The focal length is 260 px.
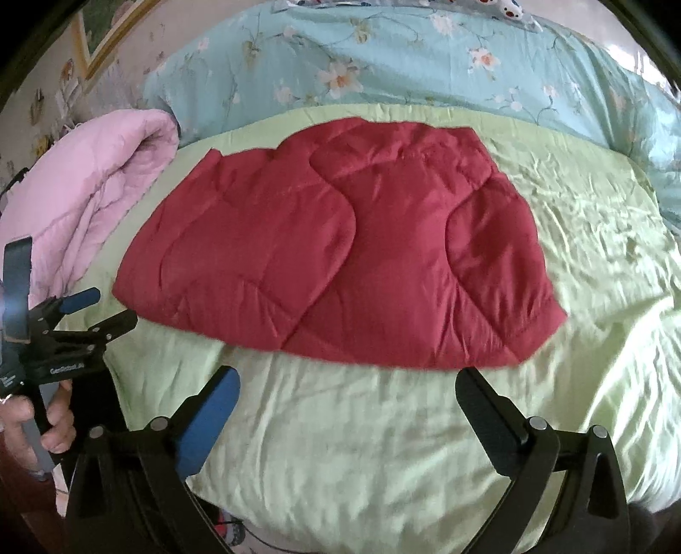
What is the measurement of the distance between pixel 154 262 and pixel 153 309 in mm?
48

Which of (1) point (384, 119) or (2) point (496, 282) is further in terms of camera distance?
(1) point (384, 119)

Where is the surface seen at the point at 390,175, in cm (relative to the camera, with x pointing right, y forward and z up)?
(3.5, 19.3, 9.2)

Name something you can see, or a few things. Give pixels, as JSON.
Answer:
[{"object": "green sheet", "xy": [596, 239]}]

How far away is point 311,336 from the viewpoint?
0.16m

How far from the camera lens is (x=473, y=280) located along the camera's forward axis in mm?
140

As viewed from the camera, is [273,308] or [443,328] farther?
[273,308]

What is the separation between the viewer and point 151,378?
8.75 inches

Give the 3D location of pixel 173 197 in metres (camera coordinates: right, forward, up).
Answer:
(-0.244, 0.297, 0.132)

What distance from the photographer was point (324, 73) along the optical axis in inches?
16.08

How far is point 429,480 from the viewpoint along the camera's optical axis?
0.12m

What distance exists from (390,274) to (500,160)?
0.34 metres

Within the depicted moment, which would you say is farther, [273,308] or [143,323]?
[143,323]

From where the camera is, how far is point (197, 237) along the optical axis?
0.686ft

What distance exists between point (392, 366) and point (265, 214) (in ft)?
0.48

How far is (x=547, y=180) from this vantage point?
0.28 metres

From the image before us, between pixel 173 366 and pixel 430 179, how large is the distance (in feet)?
1.00

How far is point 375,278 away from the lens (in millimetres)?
149
